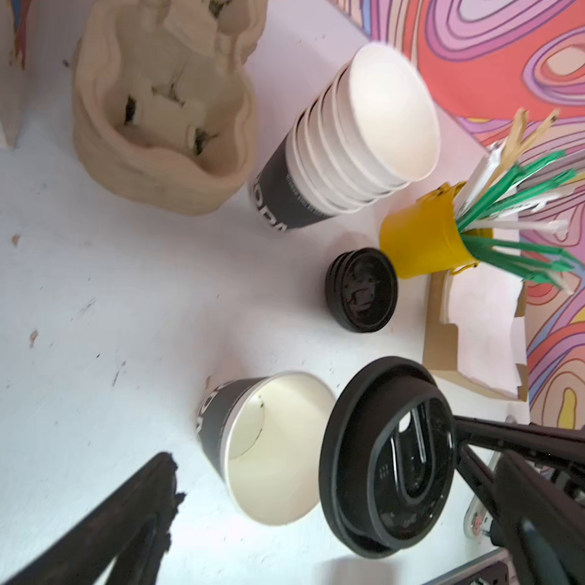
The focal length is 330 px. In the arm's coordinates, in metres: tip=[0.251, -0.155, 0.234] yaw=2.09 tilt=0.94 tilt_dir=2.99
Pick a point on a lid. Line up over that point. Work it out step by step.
Lid: pixel (387, 456)
Where the gripper would land: (153, 405)
Gap right in the image ≈ 0.055 m
Gap up in the image ≈ -0.009 m
Image right, in the arm's axes = (cos(yaw), sin(yaw)) = (cos(2.09), sin(2.09)) = (-0.496, 0.868)
Image up, in the arm's axes = (-sin(yaw), cos(yaw)) = (-0.868, -0.496)
Move = gap right × image right + gap up × image up = 0.055 × (-0.496, 0.868) + (-0.009) × (-0.868, -0.496) = (-0.019, 0.052) m
Goal = tip + move = (0.251, -0.155) + (-0.019, 0.052) = (0.232, -0.103) m
Length of the move = √((-0.019)² + 0.052²) = 0.055 m
Lined up before the move (within 0.02 m)? 0.055 ≥ 0.02, so no
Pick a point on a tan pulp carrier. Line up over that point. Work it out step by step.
Tan pulp carrier: pixel (164, 121)
Where the gripper would land: (153, 405)
Gap right in the image ≈ -0.026 m (measured in the arm's xy plane; from this camera angle, the point appears right of the landing spot)
Gap up in the image ≈ 0.194 m
Image right, in the arm's axes = (cos(yaw), sin(yaw)) = (cos(2.09), sin(2.09)) = (-0.496, 0.868)
Image up, in the arm's axes = (-sin(yaw), cos(yaw)) = (-0.868, -0.496)
Move = gap right × image right + gap up × image up = -0.026 × (-0.496, 0.868) + 0.194 × (-0.868, -0.496) = (-0.155, -0.119) m
Goal = tip + move = (0.251, -0.155) + (-0.155, -0.119) = (0.096, -0.274) m
Length of the move = √((-0.155)² + (-0.119)²) = 0.195 m
Lined up before the move (within 0.02 m)? 0.195 ≥ 0.02, so no
